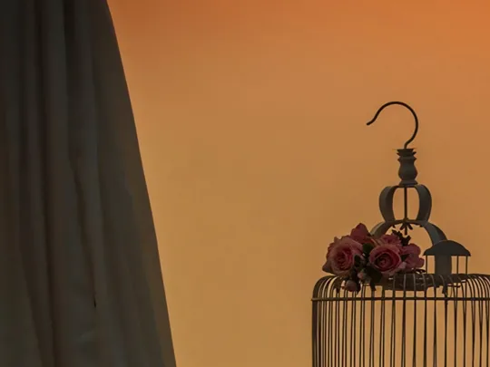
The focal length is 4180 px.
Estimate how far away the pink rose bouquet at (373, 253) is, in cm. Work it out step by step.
Edge pixels: (323, 270), (409, 238)
Actual size ≈ 31.3 cm
Size in pixels = √((409 - 323)² + (270 - 238)²) = 92 px
Depth = focal length × actual size / size in pixels = 4180 × 31.3 / 92 = 1422.1 cm
